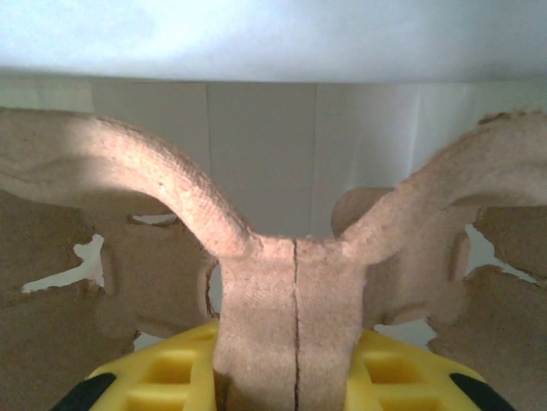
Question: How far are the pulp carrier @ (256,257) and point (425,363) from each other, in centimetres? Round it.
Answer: Around 4 cm.

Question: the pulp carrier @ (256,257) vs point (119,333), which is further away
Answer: Point (119,333).

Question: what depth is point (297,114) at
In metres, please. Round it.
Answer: Around 0.22 m.

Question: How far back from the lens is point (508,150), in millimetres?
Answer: Around 63 mm.

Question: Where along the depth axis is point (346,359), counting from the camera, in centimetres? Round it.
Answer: Around 6 cm.

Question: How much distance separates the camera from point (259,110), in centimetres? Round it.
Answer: Around 22 cm.

